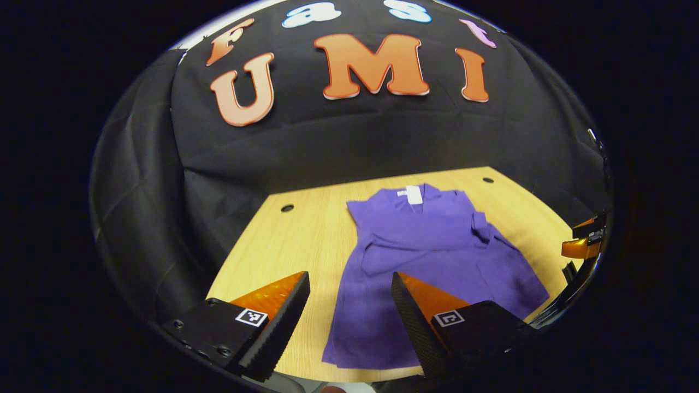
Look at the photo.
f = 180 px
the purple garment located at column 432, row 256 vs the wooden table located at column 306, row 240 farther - The wooden table.
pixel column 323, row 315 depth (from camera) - 26.8 cm.
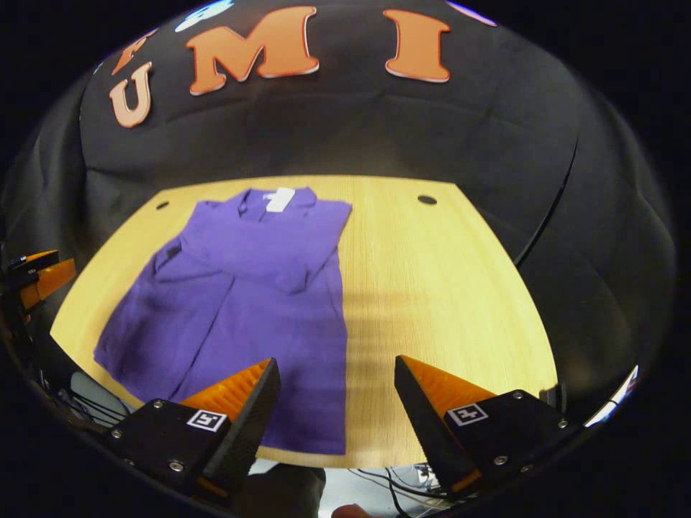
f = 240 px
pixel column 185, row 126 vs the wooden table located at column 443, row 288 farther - Pixel column 185, row 126.
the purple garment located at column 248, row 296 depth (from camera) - 29.8 cm.
